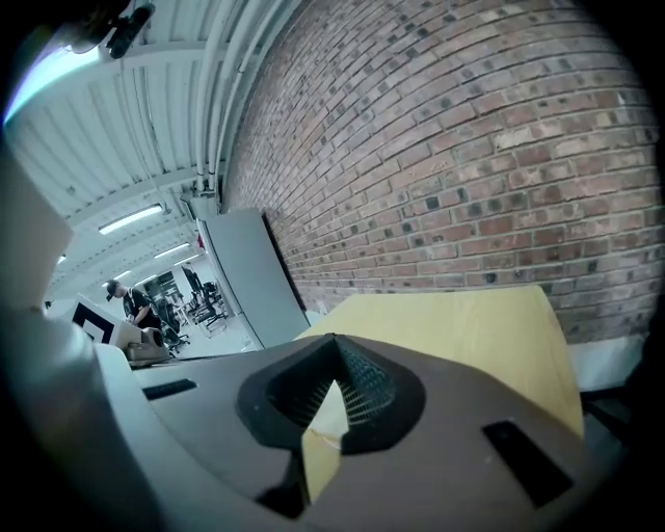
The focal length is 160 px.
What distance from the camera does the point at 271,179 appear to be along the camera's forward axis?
1.193 meters

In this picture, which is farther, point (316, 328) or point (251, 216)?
point (251, 216)

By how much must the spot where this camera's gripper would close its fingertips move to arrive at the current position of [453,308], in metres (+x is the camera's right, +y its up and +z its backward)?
(0.302, -0.060, -0.218)

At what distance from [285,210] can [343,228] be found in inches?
24.61

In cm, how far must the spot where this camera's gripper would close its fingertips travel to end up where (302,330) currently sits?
169.3

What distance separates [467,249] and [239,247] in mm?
1576

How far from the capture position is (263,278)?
1.414 metres

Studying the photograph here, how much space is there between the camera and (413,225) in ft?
1.900

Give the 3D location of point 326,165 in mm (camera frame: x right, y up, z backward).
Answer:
(-38, 510, -752)

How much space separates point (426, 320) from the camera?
0.334 meters

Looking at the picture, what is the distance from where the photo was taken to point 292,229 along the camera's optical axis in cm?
124.2

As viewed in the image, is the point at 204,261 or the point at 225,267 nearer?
the point at 225,267

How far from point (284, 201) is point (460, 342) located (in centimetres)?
131.3

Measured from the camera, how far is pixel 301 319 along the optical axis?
162.7 centimetres

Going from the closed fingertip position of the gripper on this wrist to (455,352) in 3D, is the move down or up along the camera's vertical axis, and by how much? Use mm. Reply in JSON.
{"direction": "down", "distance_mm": 108}

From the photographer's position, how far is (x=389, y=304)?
476 mm

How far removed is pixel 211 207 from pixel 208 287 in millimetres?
2545

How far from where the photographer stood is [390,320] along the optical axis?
39.8 cm

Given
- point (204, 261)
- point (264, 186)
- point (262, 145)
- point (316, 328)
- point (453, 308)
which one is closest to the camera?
point (453, 308)

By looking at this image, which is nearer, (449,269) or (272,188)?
(449,269)

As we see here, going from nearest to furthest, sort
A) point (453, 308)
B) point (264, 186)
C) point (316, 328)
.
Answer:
point (453, 308), point (316, 328), point (264, 186)

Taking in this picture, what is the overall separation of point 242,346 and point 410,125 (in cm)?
415.6

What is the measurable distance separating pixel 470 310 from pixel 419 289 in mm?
382

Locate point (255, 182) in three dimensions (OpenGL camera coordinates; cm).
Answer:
(-83.0, 84.3, -144.8)

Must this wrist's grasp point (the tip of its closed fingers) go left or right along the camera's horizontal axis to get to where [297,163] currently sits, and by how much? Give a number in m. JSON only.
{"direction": "left", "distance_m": 0.226}

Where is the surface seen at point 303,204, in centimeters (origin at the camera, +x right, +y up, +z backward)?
(-20.2, 39.3, -101.2)

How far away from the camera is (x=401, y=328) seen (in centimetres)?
34.7
